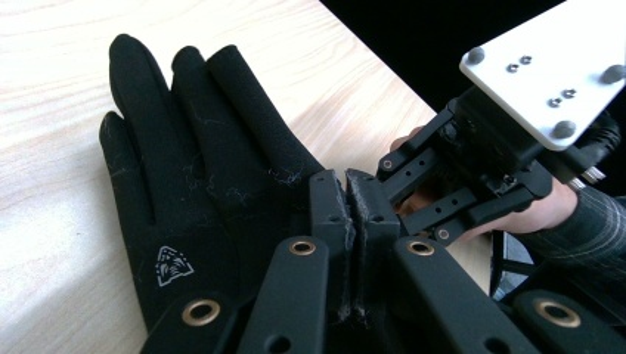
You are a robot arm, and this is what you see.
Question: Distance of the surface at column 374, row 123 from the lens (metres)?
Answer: About 0.336 m

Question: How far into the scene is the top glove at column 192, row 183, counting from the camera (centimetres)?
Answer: About 16.6 cm

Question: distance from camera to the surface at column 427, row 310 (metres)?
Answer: About 0.055 m

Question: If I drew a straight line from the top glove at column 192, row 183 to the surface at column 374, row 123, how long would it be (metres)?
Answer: About 0.220 m

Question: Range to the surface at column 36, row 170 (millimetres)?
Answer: About 142 mm

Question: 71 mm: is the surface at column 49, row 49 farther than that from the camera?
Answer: Yes

